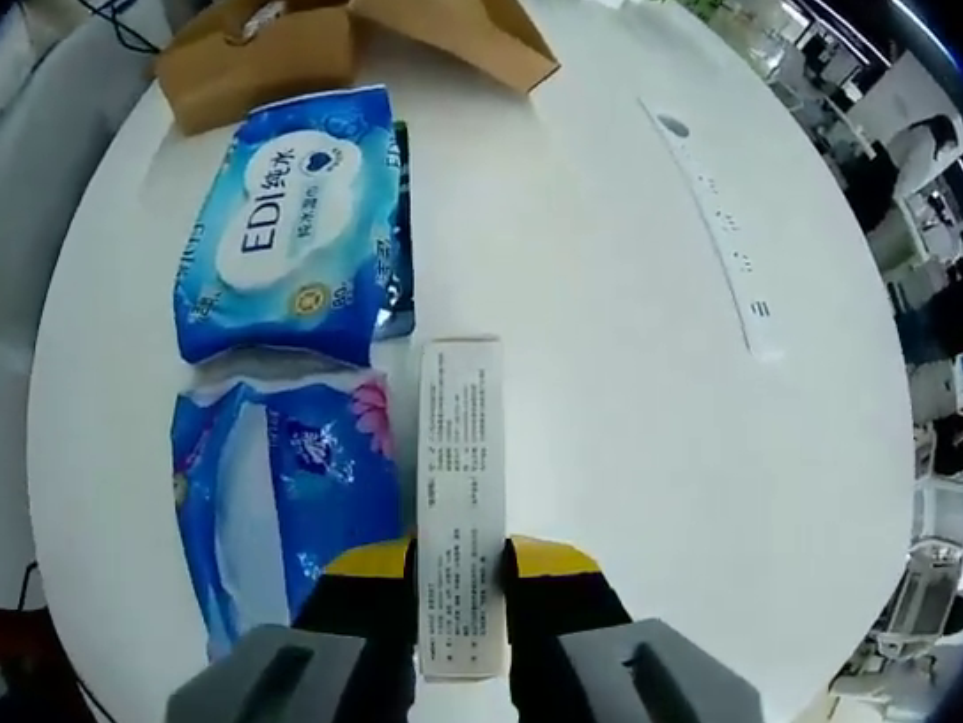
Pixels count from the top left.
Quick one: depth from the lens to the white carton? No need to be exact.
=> 4 inches.
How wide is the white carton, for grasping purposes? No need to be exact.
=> 1 inch.
